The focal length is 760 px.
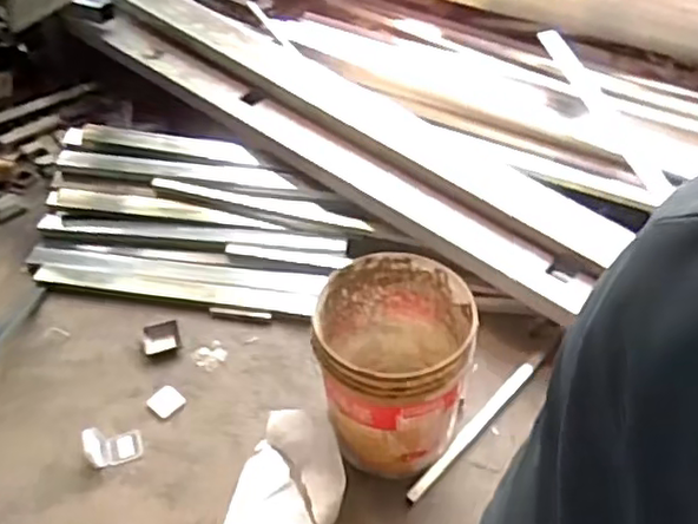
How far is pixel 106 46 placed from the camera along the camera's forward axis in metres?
2.565

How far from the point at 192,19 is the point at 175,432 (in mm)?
1393

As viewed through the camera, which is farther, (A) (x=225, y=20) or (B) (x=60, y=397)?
(A) (x=225, y=20)

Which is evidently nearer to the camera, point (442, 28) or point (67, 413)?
point (67, 413)

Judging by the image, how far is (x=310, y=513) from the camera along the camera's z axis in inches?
60.98

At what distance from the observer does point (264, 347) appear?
1.871 meters

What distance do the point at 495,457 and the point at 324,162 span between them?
0.892 meters

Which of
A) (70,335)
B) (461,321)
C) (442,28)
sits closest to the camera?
(461,321)

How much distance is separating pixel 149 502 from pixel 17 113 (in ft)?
5.230

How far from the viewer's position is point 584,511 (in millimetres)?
290

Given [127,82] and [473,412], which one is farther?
[127,82]

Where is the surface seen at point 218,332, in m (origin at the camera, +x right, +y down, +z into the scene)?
(-0.329, 0.177, 1.919)

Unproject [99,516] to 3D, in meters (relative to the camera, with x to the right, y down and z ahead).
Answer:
(-0.523, 0.533, 1.594)

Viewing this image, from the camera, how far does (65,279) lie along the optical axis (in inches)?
81.14

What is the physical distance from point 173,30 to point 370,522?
1.703 metres

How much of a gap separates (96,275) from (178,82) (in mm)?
738

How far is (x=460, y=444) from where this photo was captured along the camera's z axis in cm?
164.3

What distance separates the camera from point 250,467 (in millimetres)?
1619

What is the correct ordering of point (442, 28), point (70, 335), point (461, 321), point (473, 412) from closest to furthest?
point (461, 321), point (473, 412), point (70, 335), point (442, 28)

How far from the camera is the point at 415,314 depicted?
1643mm

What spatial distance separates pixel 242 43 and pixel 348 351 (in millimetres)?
1204

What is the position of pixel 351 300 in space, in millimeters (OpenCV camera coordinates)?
(6, 79, 1559)

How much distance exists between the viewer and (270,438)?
5.531 ft
